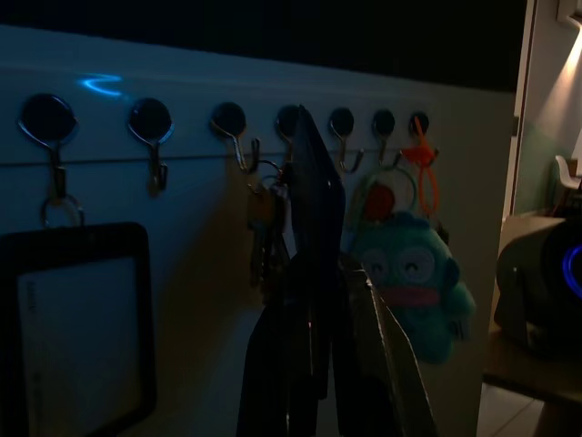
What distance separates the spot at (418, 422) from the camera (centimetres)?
6.2
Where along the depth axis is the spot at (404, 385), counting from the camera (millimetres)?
66
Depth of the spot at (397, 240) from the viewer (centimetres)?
25.8
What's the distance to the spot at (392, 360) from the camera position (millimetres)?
69
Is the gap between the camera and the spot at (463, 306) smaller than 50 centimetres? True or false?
true
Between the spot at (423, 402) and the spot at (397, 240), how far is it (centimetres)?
20.2
